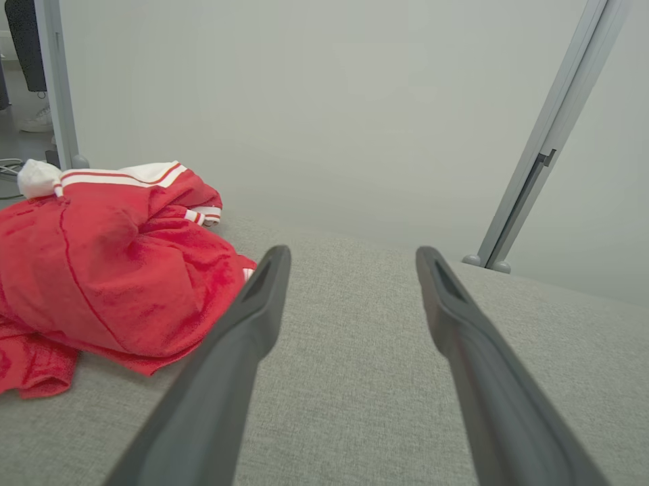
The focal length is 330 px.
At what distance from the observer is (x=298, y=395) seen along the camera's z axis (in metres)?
0.234

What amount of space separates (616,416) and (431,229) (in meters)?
0.503

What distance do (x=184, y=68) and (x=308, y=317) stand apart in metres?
0.632

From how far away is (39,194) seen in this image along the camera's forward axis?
0.933ft

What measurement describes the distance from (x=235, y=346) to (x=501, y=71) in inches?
26.02

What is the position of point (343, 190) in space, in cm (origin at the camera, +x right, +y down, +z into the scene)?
(4.3, -11.7, 72.1)

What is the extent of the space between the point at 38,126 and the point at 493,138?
1956 millimetres

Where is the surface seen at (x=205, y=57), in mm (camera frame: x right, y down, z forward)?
(-235, -367, 663)

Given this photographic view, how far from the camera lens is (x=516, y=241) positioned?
68.2 centimetres

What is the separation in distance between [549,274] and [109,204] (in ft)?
2.662

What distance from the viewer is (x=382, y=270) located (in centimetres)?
38.5

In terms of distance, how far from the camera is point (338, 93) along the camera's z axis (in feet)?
2.068

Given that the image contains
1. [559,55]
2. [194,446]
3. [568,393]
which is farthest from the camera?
[559,55]

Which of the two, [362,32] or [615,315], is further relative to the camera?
[362,32]

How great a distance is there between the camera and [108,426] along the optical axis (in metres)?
0.206

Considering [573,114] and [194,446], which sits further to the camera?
[573,114]

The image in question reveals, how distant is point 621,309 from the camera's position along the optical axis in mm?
398

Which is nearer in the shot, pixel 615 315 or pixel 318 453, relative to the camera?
pixel 318 453

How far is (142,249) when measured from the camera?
246 millimetres

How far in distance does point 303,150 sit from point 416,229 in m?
0.302

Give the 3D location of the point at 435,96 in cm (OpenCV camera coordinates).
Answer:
(20.7, -27.6, 58.7)

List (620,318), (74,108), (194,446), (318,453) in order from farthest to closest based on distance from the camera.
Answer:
(74,108), (620,318), (318,453), (194,446)

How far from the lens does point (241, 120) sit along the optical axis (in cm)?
70.6
